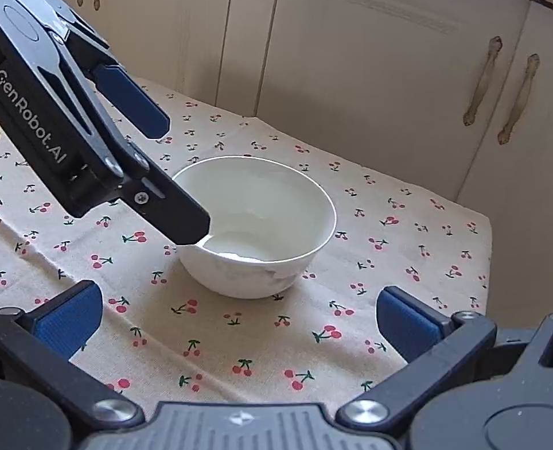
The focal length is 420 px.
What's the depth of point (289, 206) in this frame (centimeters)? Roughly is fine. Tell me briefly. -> The distance from the camera to point (289, 206) is 30 centimeters.
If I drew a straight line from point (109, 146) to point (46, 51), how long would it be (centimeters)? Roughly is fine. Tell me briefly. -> The direct distance between point (109, 146) and point (46, 51) works out to 4 centimeters.
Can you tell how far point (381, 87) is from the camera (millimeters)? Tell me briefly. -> The depth of point (381, 87) is 623 millimeters.
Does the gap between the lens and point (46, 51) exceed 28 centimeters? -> No.
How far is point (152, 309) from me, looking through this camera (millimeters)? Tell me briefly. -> From where the picture was taken, point (152, 309) is about 251 millimeters away.
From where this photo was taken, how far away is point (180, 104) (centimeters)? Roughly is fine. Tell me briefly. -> Point (180, 104) sits 48 centimeters from the camera.
